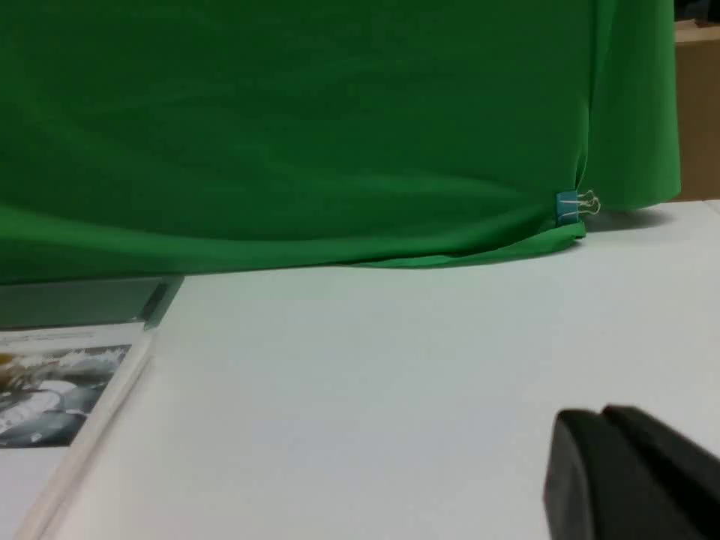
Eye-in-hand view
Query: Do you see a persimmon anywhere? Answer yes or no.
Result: No
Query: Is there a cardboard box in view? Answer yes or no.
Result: Yes
